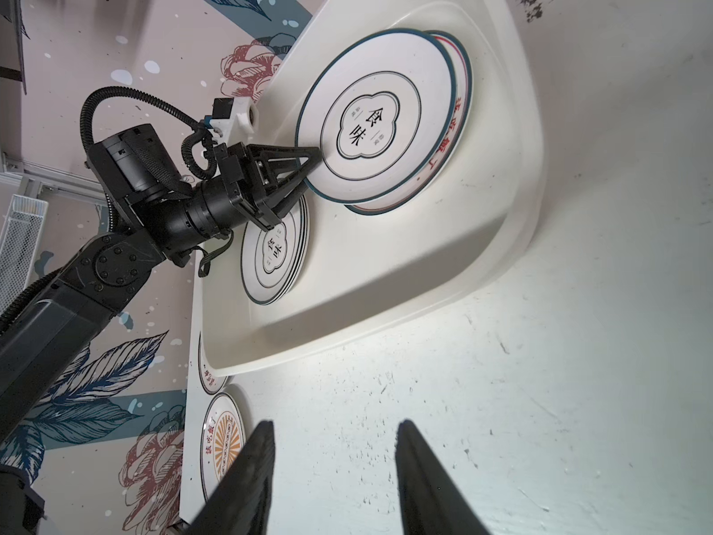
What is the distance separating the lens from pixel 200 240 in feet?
1.05

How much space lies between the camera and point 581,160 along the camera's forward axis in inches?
8.49

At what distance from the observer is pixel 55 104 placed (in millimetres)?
520

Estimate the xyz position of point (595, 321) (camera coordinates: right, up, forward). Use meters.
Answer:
(0.147, -0.031, 0.199)

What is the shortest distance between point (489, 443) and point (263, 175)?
0.30 meters

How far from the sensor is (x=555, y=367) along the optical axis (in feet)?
0.69

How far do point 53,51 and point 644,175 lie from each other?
2.504 ft

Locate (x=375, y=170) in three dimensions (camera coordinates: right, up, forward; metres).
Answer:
(0.019, 0.097, 0.322)

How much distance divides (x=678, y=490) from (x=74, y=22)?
78.7 cm

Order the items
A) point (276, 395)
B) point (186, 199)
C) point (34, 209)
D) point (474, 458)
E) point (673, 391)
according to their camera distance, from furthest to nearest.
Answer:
point (34, 209) → point (276, 395) → point (186, 199) → point (474, 458) → point (673, 391)

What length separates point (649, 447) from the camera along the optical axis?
176 millimetres

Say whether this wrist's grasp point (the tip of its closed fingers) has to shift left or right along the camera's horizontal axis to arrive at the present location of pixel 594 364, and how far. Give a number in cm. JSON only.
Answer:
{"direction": "right", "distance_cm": 15.3}

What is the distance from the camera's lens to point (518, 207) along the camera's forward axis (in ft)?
0.50

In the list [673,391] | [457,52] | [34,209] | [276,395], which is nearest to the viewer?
[673,391]

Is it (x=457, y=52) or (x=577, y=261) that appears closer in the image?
(x=577, y=261)

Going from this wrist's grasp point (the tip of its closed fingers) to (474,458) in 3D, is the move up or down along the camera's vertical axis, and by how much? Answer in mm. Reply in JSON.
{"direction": "down", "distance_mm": 85}

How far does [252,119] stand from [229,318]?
10.91 inches

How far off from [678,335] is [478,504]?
0.16m

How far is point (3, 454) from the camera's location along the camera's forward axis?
50.9 centimetres

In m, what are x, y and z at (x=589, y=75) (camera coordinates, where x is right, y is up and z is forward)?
(0.160, 0.125, 0.220)

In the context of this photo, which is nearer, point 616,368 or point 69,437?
point 616,368

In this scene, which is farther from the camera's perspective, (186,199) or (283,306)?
(283,306)

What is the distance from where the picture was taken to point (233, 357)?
0.42 meters

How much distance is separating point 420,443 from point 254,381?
453 mm

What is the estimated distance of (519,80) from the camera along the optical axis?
16.0 centimetres

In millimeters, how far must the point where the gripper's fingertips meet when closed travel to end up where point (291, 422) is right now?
342

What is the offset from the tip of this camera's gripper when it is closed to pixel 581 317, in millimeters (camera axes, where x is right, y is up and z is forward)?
(151, 19, 109)
